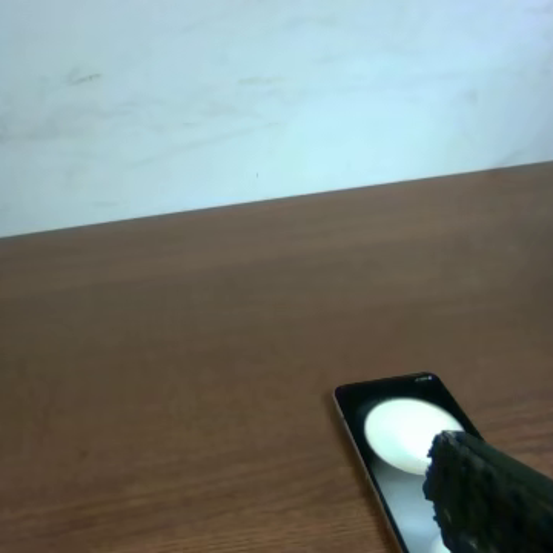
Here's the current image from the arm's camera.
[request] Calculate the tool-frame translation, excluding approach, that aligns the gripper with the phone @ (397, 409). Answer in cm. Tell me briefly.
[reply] Shift 11.6 cm right and 13.4 cm down.
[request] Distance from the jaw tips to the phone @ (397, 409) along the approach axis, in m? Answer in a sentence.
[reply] Only counting the approach direction, the phone @ (397, 409) is forward of the fingertip plane by 0.168 m.
